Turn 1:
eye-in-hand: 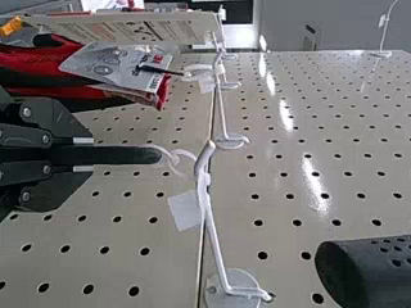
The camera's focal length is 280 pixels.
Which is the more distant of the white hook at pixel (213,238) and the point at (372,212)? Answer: The point at (372,212)
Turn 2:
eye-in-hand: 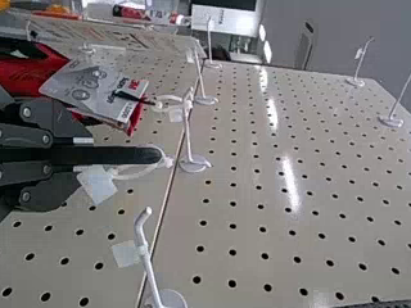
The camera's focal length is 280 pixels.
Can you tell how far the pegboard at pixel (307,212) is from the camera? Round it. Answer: Around 29 cm
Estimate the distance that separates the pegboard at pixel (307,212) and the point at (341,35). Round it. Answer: Around 347 cm
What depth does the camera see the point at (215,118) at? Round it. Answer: Around 43 cm
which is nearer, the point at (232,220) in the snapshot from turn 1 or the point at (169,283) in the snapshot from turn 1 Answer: The point at (169,283) in the snapshot from turn 1
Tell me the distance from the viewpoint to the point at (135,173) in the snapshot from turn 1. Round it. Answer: Around 27 cm
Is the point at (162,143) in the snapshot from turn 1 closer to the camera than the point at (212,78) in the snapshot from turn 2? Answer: Yes
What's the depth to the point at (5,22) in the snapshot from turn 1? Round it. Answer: Around 57 cm
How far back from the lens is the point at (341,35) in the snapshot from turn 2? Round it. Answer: Around 313 cm
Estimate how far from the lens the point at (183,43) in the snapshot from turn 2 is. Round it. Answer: Around 39 cm
